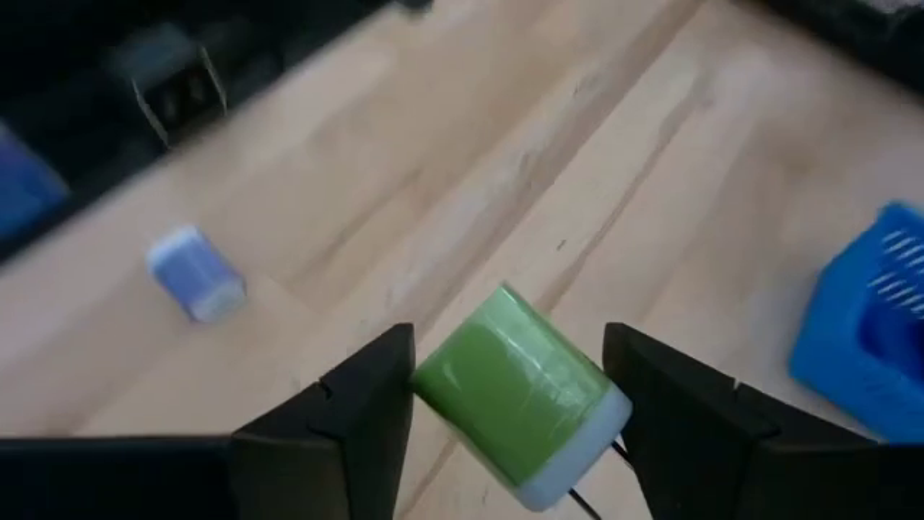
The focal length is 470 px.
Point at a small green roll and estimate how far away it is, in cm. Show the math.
Position in the image: (537, 410)
Opposite edges: (472, 450), (574, 348)
Size in pixels = √((574 − 472)² + (450 − 348)²) = 144 px
Physical size ≈ 2.6 cm
Depth = focal length × physical size ÷ size in pixels = 470 × 2.6 ÷ 144 = 8.5 cm
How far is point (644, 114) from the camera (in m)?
0.343
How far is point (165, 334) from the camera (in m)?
0.229
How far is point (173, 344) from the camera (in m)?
0.228
